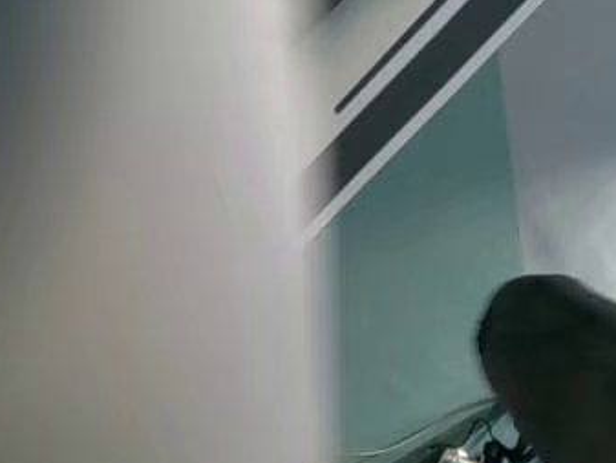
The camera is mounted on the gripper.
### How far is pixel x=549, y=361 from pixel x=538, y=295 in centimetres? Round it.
1

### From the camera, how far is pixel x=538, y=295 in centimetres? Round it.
10

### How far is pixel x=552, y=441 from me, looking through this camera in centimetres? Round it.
9

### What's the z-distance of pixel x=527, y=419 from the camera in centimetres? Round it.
9

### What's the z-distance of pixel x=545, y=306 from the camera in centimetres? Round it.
9

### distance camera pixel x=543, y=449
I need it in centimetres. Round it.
9

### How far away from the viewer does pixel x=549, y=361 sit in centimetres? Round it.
9

